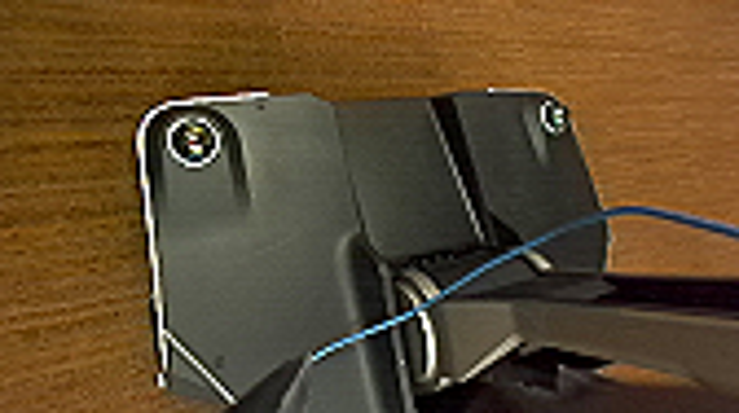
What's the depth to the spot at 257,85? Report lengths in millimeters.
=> 602
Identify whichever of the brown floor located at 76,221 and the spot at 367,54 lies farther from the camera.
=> spot at 367,54
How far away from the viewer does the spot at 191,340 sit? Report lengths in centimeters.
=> 39.7
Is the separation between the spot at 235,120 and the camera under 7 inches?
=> no
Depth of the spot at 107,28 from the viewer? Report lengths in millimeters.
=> 678
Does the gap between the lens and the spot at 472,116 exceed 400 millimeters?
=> yes
